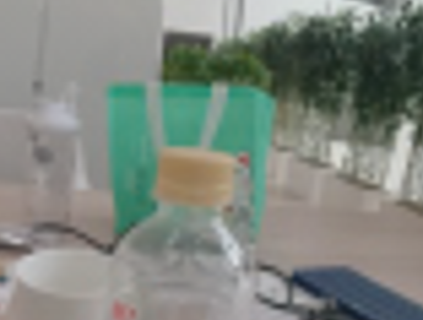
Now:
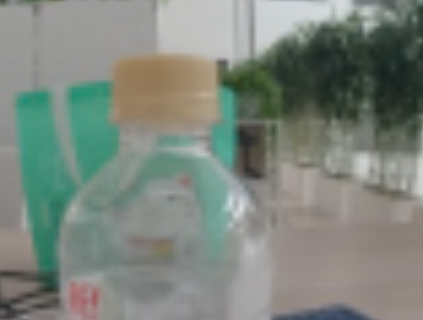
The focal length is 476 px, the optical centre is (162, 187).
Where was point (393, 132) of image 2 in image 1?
[370, 128]
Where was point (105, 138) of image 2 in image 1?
[187, 128]
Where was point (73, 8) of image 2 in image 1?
out of view
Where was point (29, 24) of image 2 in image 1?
out of view
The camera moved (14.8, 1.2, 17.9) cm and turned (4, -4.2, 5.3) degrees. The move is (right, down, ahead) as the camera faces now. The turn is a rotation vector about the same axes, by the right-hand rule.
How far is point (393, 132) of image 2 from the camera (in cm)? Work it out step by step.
Same point in image 1: (370, 128)
Lens distortion: too large to triangulate
Estimated depth ≈ 332.1 cm
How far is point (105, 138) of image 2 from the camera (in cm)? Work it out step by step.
Same point in image 1: (187, 128)
Lens distortion: small
With the camera's turn undone = (187, 128) rotated by (-4, 4.2, -5.3) degrees = (218, 158)
Disparity in x = 218 − 105 = 113 px
Pixels from centre = 218 − 162 = 56 px
Depth = (focal length × move right − pixels from centre × move ahead) / disparity = (476 × 14.8 − 56 × 17.9) / 113 = (7044.8 − 1002.4) / 113 = 6042.4 / 113 = 53.5 cm
